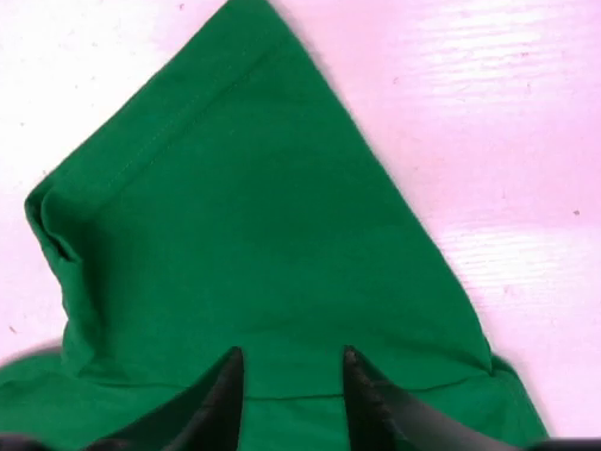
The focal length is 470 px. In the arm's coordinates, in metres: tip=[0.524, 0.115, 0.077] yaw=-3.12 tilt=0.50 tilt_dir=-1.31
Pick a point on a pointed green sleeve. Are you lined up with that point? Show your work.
Pointed green sleeve: pixel (242, 208)
Going straight down, the gripper lands at: (314, 276)
Error right in the picture ≈ -0.030 m
Error up in the picture ≈ 0.030 m
Picture right, in the arm's axes = (cos(yaw), sin(yaw)) = (cos(-3.12), sin(-3.12)) = (-1.000, -0.022)
Picture up, in the arm's axes = (-sin(yaw), cos(yaw)) = (0.022, -1.000)
Move = error right · picture right + error up · picture up = -0.030 · (-1.000, -0.022) + 0.030 · (0.022, -1.000) = (0.031, -0.029) m
Target = tip + move = (0.524, 0.115) + (0.031, -0.029) = (0.555, 0.086) m
Length of the move = √(0.031² + (-0.029)²) = 0.042 m
Lined up (within 0.02 m)? 0.042 ≥ 0.02, so no
